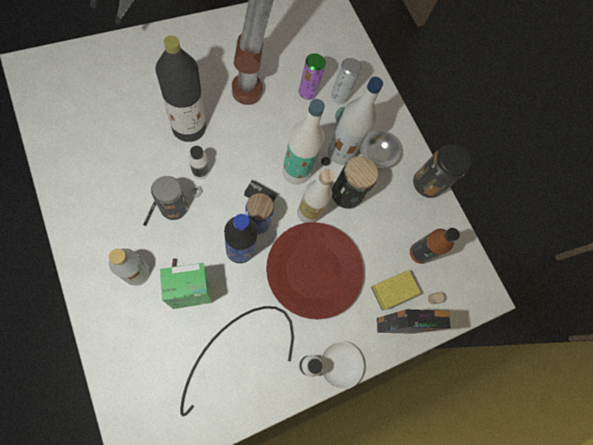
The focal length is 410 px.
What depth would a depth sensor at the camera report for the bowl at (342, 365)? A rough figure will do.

95 centimetres.

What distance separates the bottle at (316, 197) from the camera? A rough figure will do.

90 centimetres.

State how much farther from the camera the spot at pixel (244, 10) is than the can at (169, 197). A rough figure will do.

34 centimetres.

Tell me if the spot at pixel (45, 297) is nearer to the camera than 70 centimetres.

No.

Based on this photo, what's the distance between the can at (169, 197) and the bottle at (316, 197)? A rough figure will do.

32 centimetres.

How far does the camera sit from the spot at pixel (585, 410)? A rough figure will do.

59 centimetres.

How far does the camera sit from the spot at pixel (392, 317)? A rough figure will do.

89 centimetres.

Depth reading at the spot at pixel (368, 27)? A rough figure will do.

227 centimetres.

